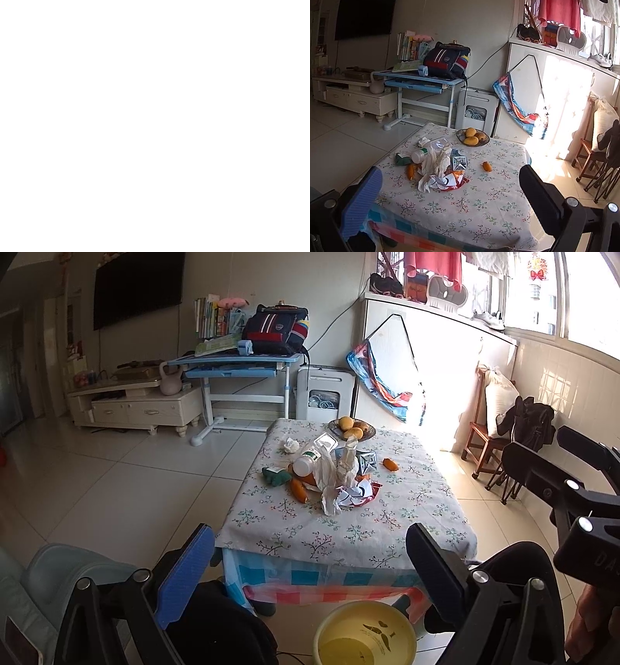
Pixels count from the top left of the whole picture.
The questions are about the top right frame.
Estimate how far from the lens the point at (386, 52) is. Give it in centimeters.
172.9
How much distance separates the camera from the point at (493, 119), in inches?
59.4
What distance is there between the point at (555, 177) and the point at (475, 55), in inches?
53.1
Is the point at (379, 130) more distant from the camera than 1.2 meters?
Yes.
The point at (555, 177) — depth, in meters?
1.232
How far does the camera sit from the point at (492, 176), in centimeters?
54.6
